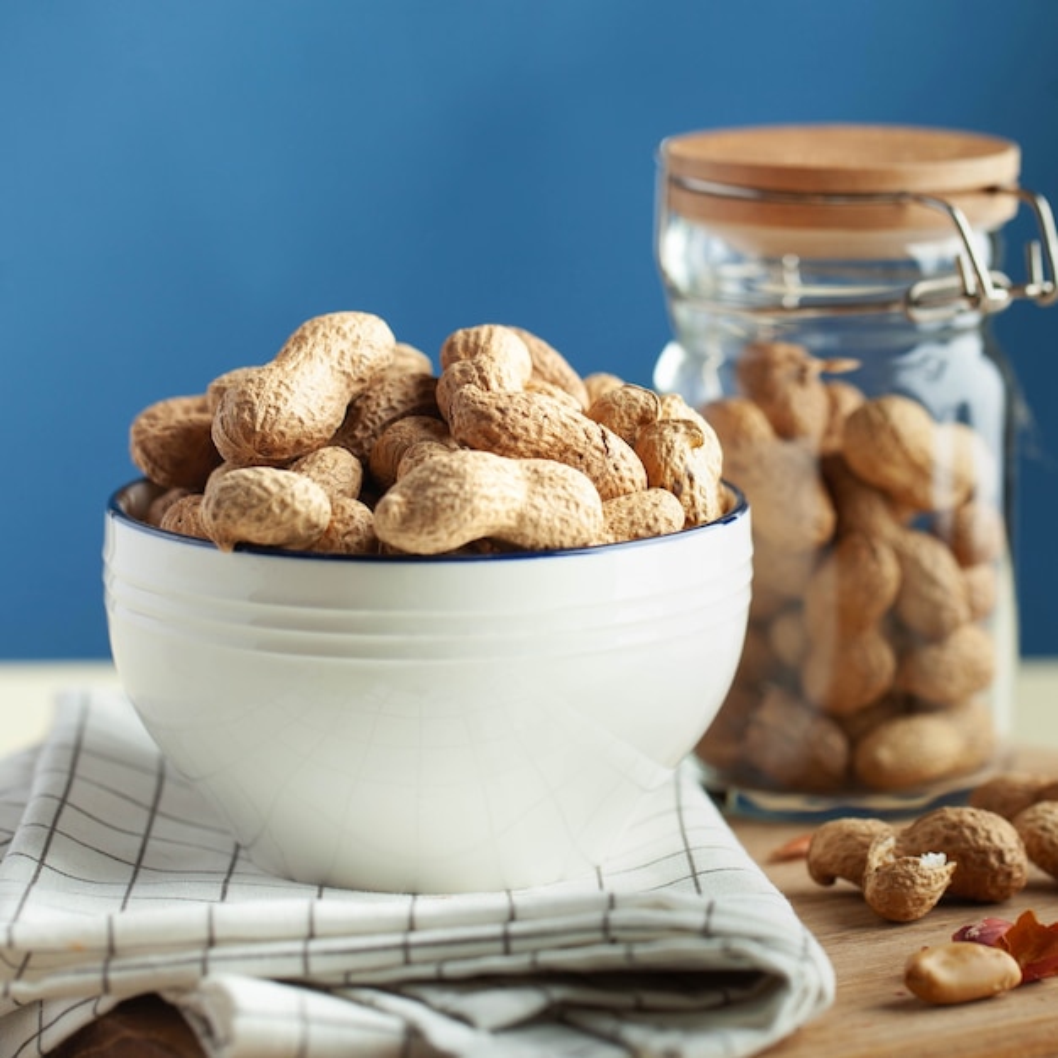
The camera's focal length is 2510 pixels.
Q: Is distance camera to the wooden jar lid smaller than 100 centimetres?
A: Yes.
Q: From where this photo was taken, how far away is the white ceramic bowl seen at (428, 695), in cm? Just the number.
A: 50.1
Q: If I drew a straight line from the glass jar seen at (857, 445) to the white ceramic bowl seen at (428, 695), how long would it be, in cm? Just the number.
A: 16.2
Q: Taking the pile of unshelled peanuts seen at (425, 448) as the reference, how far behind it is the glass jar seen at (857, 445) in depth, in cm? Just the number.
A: 10.1
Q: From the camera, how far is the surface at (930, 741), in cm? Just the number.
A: 62.3
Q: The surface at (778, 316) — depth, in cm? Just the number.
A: 64.2
